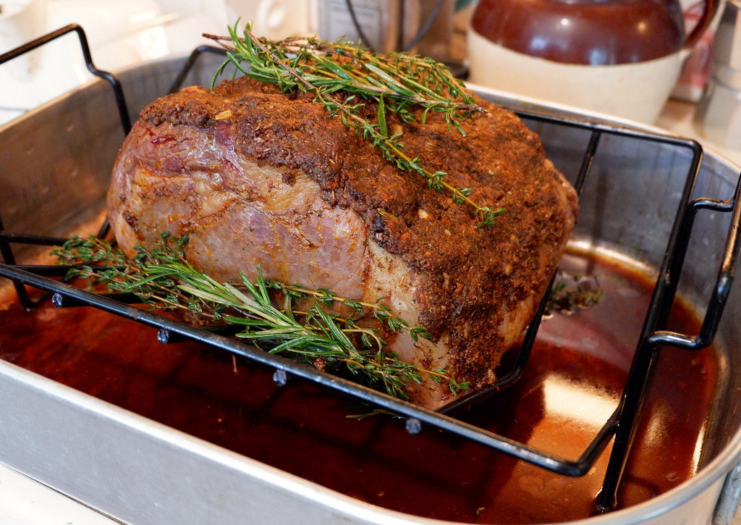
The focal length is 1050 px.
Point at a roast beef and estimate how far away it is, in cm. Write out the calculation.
Pixel: (352, 211)
Opposite edges: (123, 148), (553, 267)
Span in pixels = √((553 − 123)² + (267 − 148)²) = 446 px
True span ≈ 21.0 cm
Depth = focal length × true span ÷ span in pixels = 1050 × 21.0 ÷ 446 = 49.4 cm
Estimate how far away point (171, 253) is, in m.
0.527
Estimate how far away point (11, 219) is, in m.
0.624
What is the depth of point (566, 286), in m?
0.628
